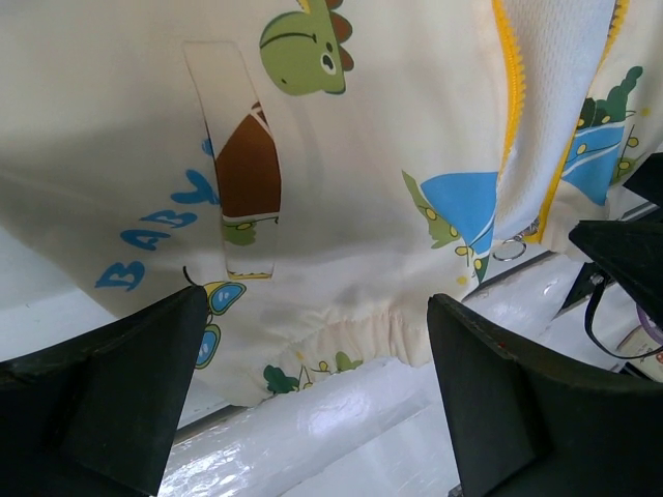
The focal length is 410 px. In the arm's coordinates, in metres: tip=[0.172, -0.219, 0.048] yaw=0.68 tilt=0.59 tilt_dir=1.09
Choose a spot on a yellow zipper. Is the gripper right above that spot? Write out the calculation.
Yellow zipper: pixel (514, 66)
Going straight down, the gripper lands at: (295, 273)
Error right in the picture ≈ 0.087 m
Error up in the picture ≈ 0.068 m
Picture right, in the arm's axes = (cos(yaw), sin(yaw)) = (cos(0.68), sin(0.68)) = (0.778, 0.629)
Picture up, in the arm's axes = (-sin(yaw), cos(yaw)) = (-0.629, 0.778)
Move = error right × picture right + error up × picture up = 0.087 × (0.778, 0.629) + 0.068 × (-0.629, 0.778) = (0.025, 0.108) m
New position = tip + move = (0.172, -0.219) + (0.025, 0.108) = (0.197, -0.111) m
Length of the move = √(0.025² + 0.108²) = 0.111 m
Lined up (within 0.02 m)? 0.111 ≥ 0.02, so no
